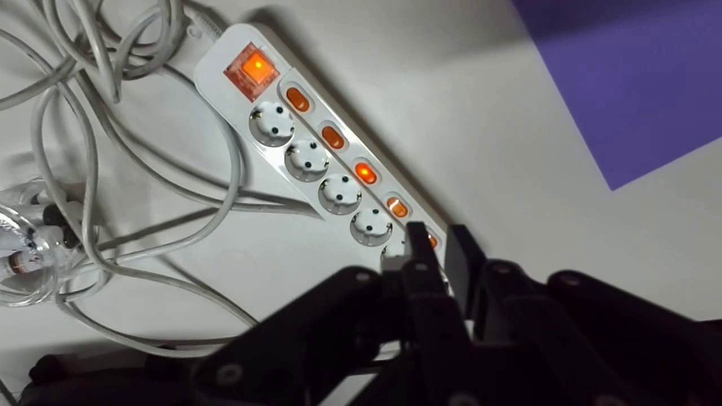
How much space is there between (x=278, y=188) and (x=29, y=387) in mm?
433

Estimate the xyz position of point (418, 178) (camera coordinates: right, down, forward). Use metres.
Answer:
(0.053, -0.026, 0.392)

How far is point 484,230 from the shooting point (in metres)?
0.407

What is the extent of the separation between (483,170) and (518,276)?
10.67 inches

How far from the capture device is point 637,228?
1.293 ft

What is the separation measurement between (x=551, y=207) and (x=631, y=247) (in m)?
0.091

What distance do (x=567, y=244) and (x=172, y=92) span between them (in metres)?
0.404

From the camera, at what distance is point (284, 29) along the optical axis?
1.152ft

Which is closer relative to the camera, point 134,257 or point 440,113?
point 440,113

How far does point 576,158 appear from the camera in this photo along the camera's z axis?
0.372 m

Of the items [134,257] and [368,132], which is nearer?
[368,132]

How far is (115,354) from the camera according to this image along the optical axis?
0.525 metres

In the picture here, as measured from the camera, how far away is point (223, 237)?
0.439 metres

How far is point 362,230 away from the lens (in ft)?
1.307

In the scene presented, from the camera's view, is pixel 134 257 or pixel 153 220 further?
pixel 153 220

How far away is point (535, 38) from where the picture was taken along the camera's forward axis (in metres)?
0.336

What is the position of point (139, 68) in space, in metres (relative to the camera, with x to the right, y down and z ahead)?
(-0.194, -0.118, 0.358)
